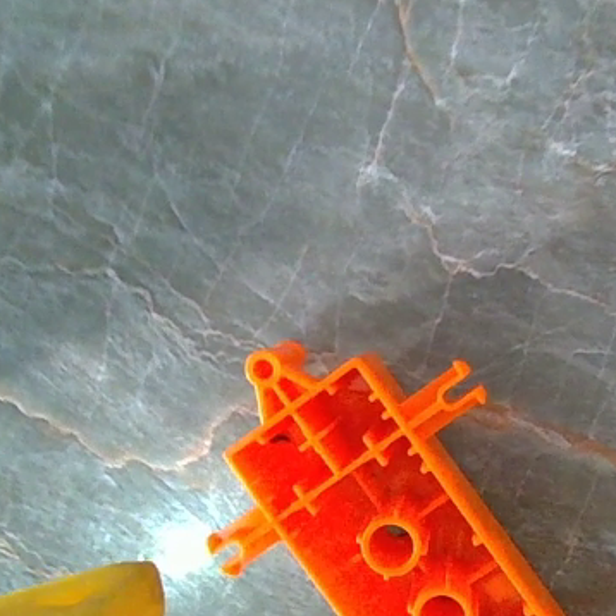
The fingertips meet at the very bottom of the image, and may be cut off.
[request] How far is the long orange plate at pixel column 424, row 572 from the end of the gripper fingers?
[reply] 0.038 meters.
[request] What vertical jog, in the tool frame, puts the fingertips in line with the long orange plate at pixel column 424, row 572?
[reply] 0.025 meters down.
